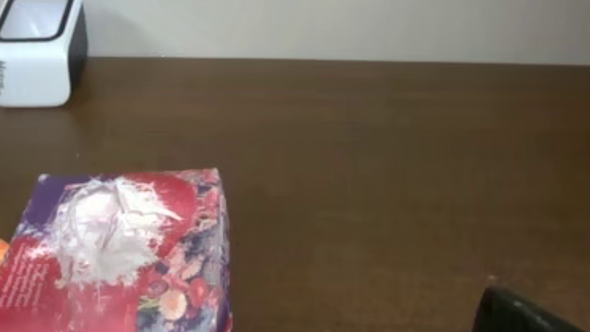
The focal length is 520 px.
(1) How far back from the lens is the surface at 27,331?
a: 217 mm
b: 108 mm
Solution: a: 217 mm
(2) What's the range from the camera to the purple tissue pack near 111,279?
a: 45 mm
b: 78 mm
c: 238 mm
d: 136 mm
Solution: c: 238 mm
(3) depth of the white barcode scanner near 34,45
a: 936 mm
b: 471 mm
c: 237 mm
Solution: b: 471 mm
